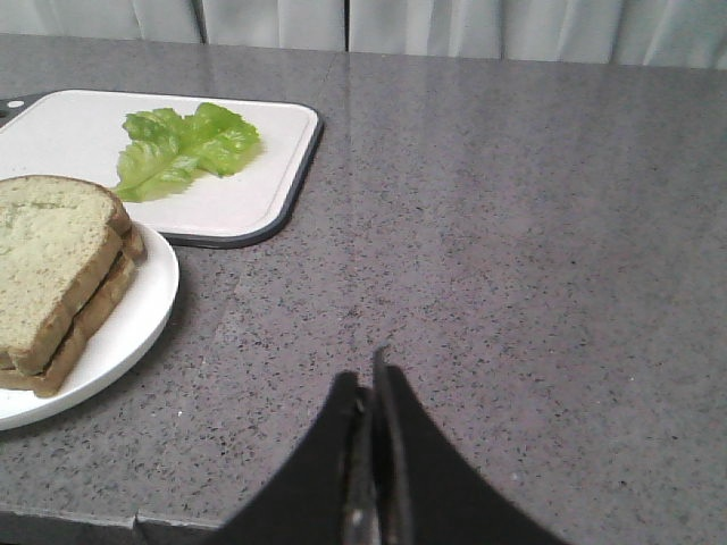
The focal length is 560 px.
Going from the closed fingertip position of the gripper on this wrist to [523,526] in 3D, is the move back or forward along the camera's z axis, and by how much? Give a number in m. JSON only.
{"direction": "back", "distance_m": 0.053}

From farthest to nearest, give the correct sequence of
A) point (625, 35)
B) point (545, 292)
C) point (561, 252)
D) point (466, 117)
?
point (625, 35), point (466, 117), point (561, 252), point (545, 292)

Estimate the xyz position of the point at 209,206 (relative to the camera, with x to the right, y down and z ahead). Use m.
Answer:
(-0.122, -0.043, 0.454)

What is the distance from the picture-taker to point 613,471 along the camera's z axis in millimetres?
284

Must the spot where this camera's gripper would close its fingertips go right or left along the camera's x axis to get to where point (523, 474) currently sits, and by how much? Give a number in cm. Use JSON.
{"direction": "right", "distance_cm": 7.9}

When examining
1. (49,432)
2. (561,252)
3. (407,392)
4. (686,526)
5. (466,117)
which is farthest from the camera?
(466,117)

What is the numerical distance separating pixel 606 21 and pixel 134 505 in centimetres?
71.3

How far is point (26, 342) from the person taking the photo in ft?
0.940

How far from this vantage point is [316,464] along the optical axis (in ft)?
0.258

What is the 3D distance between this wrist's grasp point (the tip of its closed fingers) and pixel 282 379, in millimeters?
219

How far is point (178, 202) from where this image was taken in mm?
457

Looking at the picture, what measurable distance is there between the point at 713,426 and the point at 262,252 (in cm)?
30.2

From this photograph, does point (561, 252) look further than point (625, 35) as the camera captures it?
No

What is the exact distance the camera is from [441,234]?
43.7 cm

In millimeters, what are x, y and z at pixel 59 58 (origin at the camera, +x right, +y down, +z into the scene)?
(-380, -254, 713)

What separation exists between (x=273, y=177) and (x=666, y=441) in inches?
13.67

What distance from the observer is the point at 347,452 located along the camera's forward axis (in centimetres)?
8.2

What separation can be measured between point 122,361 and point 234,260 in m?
0.121

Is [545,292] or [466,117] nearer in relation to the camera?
[545,292]

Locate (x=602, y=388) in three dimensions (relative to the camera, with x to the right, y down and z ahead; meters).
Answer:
(0.139, 0.074, 0.323)

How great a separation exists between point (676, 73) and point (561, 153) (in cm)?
28.6

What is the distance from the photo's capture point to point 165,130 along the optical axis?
0.501m

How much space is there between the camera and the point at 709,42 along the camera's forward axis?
690 mm

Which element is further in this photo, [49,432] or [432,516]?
[49,432]

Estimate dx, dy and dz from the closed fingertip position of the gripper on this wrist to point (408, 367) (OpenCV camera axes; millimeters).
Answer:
(26, 33, 217)

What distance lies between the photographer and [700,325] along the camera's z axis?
36.3 cm

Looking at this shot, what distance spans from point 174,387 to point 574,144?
43.2 centimetres
